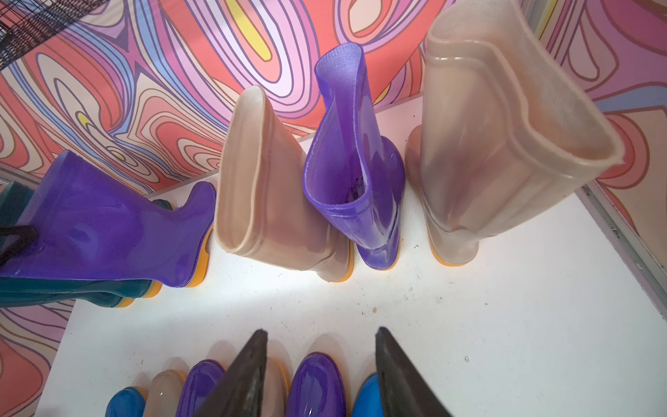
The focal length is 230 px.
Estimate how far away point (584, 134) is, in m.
0.123
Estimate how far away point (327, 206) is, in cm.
15.1
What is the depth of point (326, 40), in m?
0.440
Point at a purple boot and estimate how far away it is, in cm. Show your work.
Pixel: (316, 398)
Opposite edges: (291, 384), (343, 384)
Size in pixels = 343 − 291 = 52 px
Real size ≈ 7.0 cm
Distance from the camera = focal length × real size ÷ size in pixels = 230 × 7.0 ÷ 52 = 31.0 cm
